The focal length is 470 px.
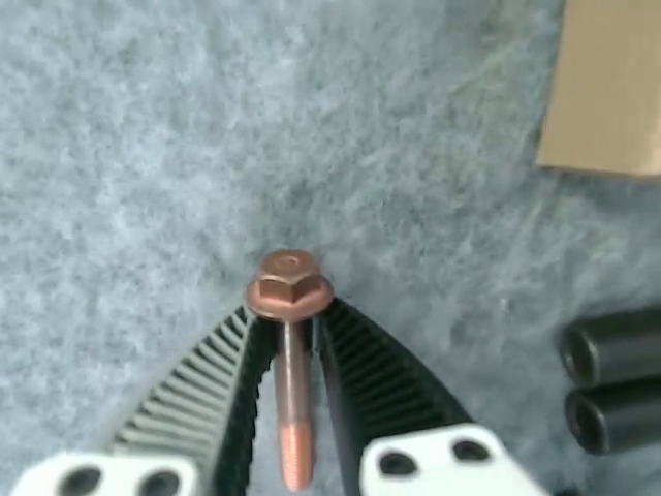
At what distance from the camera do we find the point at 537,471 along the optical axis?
0.14 meters

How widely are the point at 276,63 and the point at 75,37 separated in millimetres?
46

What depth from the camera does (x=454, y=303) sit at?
12.6 cm

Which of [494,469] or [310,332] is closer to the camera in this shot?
[494,469]

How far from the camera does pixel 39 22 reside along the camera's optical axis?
0.11 meters

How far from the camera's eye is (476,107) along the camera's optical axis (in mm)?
113

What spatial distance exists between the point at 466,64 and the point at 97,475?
0.11 meters

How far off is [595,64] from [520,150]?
0.03 m

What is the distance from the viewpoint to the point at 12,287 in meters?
0.12

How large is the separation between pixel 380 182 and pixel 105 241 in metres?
0.07

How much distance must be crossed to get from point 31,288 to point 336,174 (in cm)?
8.5

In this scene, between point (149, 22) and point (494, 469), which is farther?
point (149, 22)

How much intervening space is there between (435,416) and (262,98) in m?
0.08

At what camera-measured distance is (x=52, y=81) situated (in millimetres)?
109

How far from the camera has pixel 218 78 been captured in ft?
0.36

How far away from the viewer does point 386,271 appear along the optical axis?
123 millimetres

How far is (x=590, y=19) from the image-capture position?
10.0cm

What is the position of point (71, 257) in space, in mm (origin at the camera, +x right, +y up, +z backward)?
(-66, -2, -120)

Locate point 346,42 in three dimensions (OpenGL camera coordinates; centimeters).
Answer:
(0.4, 4.8, -10.9)

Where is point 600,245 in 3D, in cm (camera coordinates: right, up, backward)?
(7.1, 0.2, -12.3)

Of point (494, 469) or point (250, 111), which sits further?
point (250, 111)
